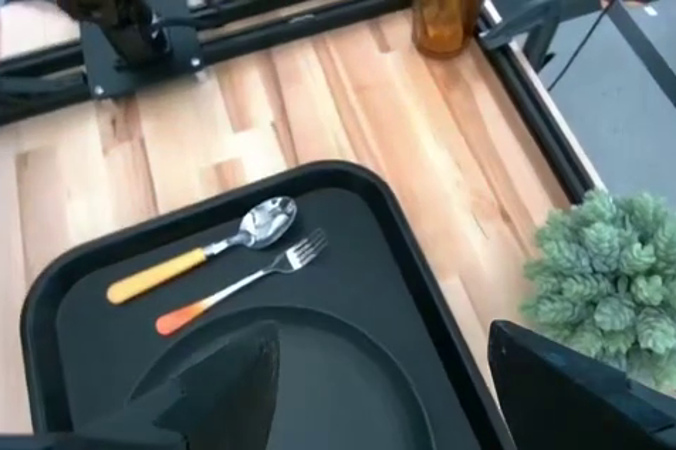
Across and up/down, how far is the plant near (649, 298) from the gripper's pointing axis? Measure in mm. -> 180 to the right / 69 down
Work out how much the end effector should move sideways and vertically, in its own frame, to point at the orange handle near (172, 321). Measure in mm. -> 170 to the left / 145 down
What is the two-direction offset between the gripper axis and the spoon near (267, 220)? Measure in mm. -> 87 to the left / 65 down
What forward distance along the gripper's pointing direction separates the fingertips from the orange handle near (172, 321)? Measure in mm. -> 277
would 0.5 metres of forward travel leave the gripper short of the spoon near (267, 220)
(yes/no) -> No.
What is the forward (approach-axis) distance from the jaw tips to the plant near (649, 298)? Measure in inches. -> 6.5
